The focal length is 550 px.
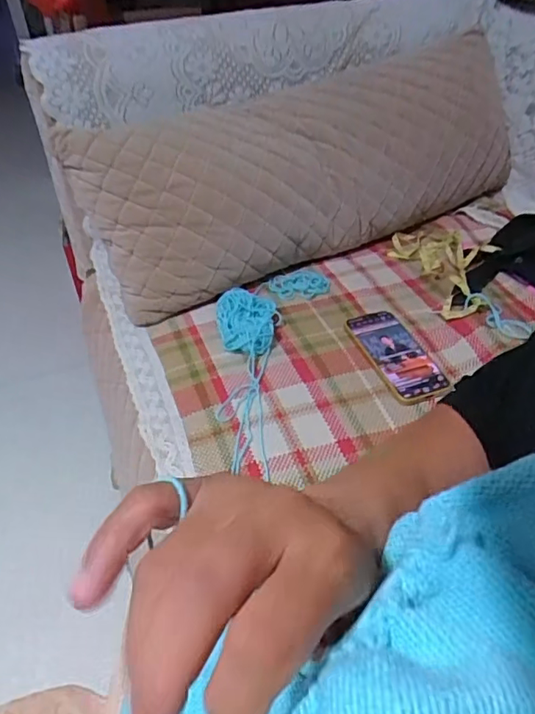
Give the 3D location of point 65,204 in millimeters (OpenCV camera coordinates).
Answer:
(-336, -254, 910)

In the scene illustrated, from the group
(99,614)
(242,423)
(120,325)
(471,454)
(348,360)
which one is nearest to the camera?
(471,454)

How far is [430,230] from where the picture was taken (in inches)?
37.60

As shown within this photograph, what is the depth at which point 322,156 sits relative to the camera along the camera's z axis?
83.3 centimetres

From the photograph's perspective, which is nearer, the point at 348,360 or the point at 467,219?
the point at 348,360

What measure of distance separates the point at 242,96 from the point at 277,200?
9.58 inches

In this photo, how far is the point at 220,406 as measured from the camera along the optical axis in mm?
644

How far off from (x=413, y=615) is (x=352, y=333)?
0.583m

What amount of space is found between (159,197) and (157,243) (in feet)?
0.194

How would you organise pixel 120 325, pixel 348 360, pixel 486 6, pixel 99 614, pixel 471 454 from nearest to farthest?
pixel 471 454 → pixel 348 360 → pixel 120 325 → pixel 99 614 → pixel 486 6

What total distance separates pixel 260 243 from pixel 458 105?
19.15 inches

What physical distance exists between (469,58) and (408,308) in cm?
54.8

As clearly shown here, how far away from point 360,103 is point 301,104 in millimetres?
104

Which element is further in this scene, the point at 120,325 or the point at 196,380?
the point at 120,325

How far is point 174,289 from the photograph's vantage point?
75.5cm

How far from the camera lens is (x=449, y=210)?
1005 millimetres

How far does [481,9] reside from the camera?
1.069 meters

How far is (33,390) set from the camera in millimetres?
1236

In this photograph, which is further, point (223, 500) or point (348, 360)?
point (348, 360)

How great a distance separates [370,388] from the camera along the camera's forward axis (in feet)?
2.223

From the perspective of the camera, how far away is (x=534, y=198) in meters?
1.015

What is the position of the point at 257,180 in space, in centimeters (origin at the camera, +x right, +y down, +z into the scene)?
(-1.4, -25.4, 78.8)

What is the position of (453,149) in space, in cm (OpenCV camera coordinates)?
(32.2, -35.8, 94.8)
